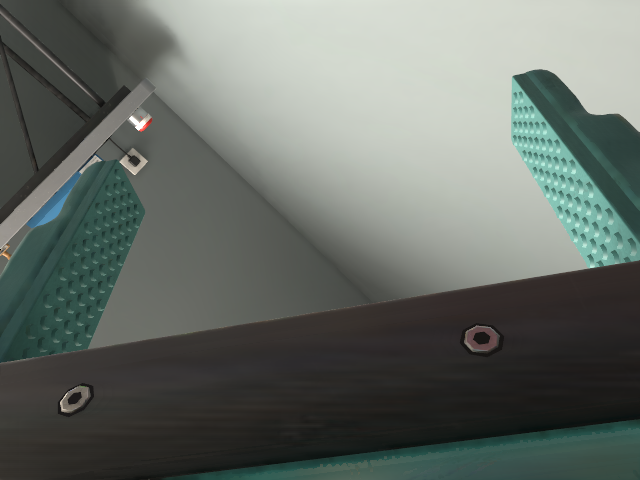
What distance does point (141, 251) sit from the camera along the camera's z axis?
7.464 feet

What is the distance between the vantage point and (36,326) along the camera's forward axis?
0.105 metres

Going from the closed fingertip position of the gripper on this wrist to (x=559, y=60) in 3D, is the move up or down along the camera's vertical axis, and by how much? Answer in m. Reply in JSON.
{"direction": "up", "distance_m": 0.275}

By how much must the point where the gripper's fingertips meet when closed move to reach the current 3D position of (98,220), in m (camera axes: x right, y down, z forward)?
(-0.055, 0.021, -0.016)

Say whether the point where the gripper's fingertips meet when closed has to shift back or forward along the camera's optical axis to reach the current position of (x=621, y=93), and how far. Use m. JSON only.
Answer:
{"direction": "forward", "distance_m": 0.707}

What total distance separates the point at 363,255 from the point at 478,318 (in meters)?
2.274

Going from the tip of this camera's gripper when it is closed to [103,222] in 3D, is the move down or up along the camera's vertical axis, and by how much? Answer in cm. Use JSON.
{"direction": "down", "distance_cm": 2.2}

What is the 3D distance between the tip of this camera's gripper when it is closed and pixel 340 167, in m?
1.602

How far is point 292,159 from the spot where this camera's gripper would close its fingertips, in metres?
1.805

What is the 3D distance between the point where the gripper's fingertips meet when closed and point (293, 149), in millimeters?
1730

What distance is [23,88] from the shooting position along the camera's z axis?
6.670 feet

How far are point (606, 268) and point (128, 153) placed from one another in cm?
234.6

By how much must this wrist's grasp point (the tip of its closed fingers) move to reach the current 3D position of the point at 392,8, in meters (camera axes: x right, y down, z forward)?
(0.143, -0.423, 0.864)

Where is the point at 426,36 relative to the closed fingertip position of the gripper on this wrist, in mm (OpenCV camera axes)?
(210, -371, 869)

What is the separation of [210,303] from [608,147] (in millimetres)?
2422

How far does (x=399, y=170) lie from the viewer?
1.512m

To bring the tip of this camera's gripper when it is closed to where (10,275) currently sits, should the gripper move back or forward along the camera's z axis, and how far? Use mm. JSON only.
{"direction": "back", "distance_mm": 35}

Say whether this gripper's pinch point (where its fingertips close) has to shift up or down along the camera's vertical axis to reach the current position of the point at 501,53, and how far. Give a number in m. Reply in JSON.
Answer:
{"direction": "up", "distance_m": 0.310}

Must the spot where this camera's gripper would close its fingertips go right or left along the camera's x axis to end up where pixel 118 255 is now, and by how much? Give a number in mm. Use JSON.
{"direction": "left", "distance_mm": 53}

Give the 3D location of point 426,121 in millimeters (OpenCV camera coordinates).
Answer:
(253, -282, 1242)
